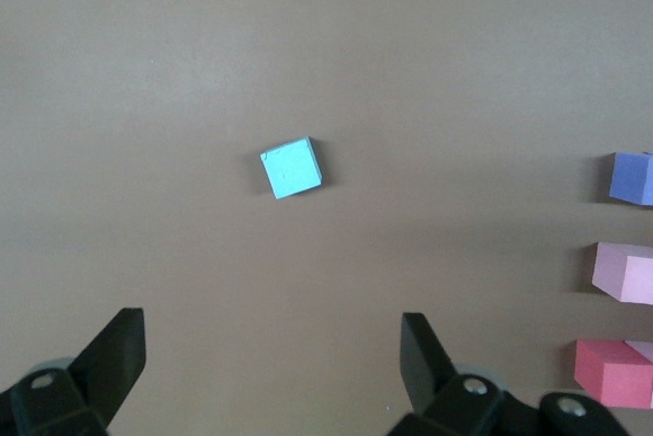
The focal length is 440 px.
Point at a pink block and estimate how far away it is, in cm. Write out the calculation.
Location: (614, 373)
Endpoints: (612, 406), (616, 341)
Size in the image = sqrt((616 - 612)^2 + (406 - 341)^2) = 65 px
Actual size: about 8.3 cm
Distance from the camera = focal length * actual size / size in the image = 440 * 8.3 / 65 = 56.2 cm
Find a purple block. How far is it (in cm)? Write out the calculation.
Location: (633, 185)
Endpoints: (633, 153), (633, 202)
Size in the image = 202 - 153 = 49 px
Actual size: about 6.0 cm
Distance from the camera = focal length * actual size / size in the image = 440 * 6.0 / 49 = 53.9 cm
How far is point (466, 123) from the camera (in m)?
0.57
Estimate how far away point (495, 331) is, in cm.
60.7
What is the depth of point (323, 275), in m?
0.61
